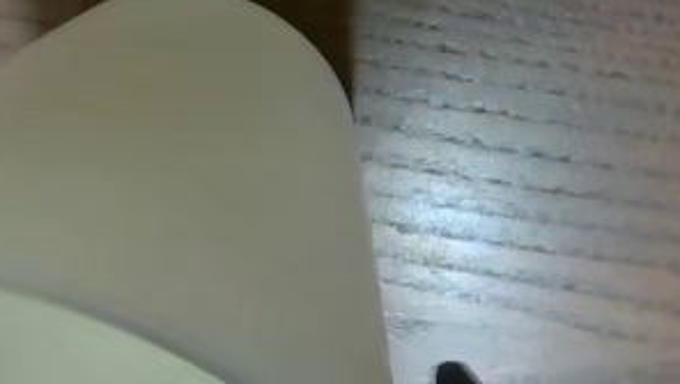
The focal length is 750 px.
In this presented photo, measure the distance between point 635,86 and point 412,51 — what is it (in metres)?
0.040

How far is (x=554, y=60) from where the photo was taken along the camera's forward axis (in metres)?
0.128

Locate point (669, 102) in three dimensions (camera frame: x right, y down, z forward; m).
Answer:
(0.058, -0.016, 0.131)

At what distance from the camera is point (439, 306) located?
6.38 inches

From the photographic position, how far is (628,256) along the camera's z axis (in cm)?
15.2

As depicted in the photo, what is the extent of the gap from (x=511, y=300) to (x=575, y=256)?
17 mm

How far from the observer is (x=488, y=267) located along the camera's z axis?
0.510 feet

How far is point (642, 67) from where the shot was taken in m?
0.128

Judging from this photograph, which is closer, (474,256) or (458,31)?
(458,31)

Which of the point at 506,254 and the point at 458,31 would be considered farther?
the point at 506,254

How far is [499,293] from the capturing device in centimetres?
15.9

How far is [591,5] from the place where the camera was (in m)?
0.122

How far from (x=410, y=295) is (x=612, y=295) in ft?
0.138

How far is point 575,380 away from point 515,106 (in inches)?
2.89

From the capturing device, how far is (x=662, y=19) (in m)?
0.122

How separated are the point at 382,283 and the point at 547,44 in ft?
0.201

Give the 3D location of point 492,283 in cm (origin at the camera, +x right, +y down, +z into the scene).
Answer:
(3.2, 1.9, 15.8)

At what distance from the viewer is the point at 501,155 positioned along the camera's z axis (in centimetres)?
13.9

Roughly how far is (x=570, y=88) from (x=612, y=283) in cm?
4.8

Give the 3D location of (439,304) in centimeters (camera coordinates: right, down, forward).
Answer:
(2.1, 2.4, 16.2)
